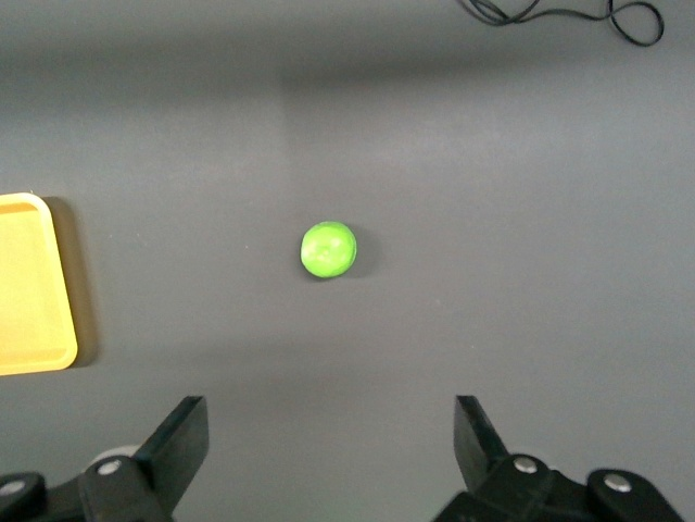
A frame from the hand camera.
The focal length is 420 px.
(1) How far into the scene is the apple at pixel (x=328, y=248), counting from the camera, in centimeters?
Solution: In camera coordinates, the apple at pixel (x=328, y=248) has a depth of 54 cm.
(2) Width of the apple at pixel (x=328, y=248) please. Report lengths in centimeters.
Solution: To grasp the apple at pixel (x=328, y=248), the gripper must open about 8 cm.
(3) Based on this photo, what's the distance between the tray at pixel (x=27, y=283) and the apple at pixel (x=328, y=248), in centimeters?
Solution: The distance separating the tray at pixel (x=27, y=283) and the apple at pixel (x=328, y=248) is roughly 49 cm.
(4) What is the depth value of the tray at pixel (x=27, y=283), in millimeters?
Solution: The estimated depth of the tray at pixel (x=27, y=283) from the camera is 647 mm.
